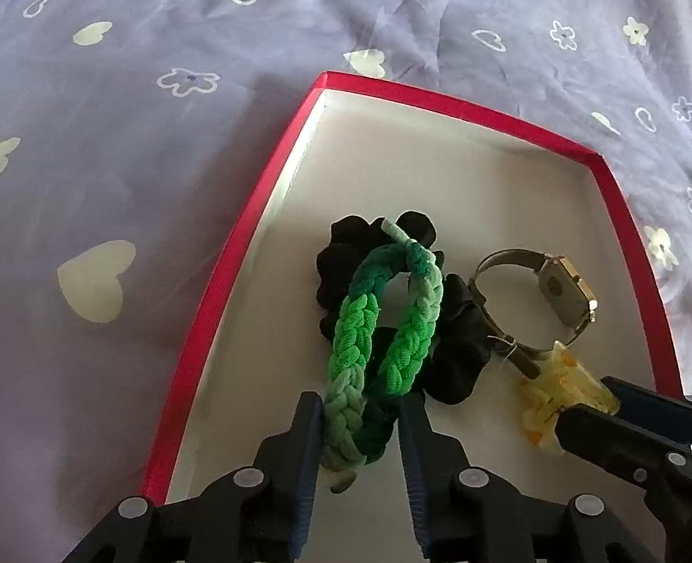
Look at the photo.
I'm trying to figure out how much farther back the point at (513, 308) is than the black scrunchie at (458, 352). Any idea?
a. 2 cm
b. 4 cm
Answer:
b
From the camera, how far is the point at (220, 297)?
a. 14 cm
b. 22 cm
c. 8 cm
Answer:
a
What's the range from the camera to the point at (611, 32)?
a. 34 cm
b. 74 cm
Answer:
a
